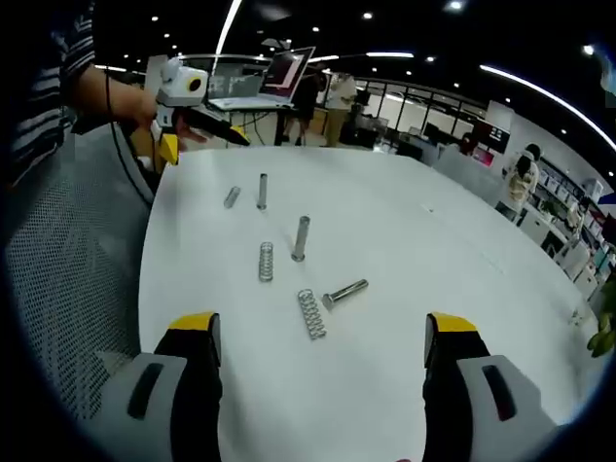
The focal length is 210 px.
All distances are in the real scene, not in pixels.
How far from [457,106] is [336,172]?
527.1cm

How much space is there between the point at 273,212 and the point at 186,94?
0.764 ft

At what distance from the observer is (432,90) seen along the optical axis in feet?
11.563

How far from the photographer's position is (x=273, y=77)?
2.345ft

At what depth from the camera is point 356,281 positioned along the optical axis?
0.233 metres

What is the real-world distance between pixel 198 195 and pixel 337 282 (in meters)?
0.291

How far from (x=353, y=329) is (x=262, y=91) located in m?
0.995

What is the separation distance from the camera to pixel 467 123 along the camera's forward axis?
3.273 metres

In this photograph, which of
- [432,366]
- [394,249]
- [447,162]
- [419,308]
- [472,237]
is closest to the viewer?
[432,366]

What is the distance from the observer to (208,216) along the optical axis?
0.292 metres

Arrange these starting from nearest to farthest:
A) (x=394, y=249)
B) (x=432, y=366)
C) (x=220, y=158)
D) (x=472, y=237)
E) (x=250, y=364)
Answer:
1. (x=432, y=366)
2. (x=250, y=364)
3. (x=394, y=249)
4. (x=472, y=237)
5. (x=220, y=158)

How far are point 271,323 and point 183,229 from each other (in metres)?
0.188

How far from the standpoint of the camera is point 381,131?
4405 mm

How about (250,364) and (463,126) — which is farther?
(463,126)

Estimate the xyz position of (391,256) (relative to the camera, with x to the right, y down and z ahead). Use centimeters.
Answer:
(12.2, 3.7, 28.3)

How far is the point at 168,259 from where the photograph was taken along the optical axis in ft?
0.687

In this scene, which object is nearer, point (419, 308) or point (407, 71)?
point (419, 308)

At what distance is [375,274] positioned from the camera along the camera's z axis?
24.8 cm

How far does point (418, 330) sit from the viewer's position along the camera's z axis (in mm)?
182

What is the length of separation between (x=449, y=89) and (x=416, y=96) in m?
0.959

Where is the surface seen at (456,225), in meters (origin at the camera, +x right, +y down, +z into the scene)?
(0.375, -0.014, 0.423)

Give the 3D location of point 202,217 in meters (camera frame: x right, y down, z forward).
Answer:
(-0.162, -0.021, 0.288)

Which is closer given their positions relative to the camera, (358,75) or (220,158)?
(220,158)
